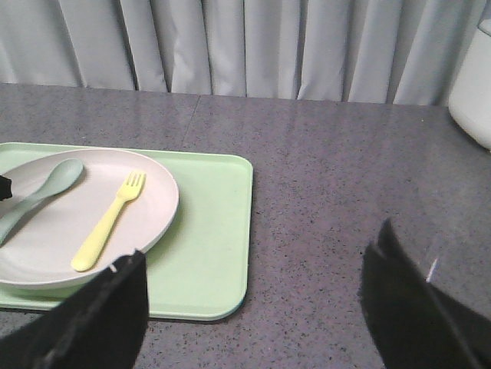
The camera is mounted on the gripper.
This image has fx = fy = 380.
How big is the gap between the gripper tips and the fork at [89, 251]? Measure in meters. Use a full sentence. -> The distance separating the fork at [89, 251] from the fingertips is 0.318 meters.
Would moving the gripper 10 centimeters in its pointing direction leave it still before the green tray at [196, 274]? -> Yes
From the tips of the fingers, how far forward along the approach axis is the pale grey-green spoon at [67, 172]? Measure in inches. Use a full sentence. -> Looking down the gripper's axis, the fingertips are behind the pale grey-green spoon at [67, 172] by 13.9 inches.
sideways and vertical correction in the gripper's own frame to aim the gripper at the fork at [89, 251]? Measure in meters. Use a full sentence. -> To line the gripper up with the fork at [89, 251] in its own frame, it should move 0.161 meters to the left and 0.138 meters down.
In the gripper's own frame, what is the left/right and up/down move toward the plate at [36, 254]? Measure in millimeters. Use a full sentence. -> The in-plane displacement from the gripper axis to the plate at [36, 254] amounts to 215 millimeters to the left and 140 millimeters down.
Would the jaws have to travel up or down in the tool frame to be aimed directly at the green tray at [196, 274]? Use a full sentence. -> In the gripper frame, the vertical direction toward the green tray at [196, 274] is down.
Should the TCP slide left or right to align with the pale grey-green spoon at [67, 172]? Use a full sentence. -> Relative to my fingers, the pale grey-green spoon at [67, 172] is on my left.
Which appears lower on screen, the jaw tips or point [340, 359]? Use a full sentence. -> Point [340, 359] is lower in the picture.
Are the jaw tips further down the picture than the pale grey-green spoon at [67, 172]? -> Yes.
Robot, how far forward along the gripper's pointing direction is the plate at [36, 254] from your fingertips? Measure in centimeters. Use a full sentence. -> In the gripper's forward direction, the gap from the tips to the plate at [36, 254] measures 23.6 centimeters.
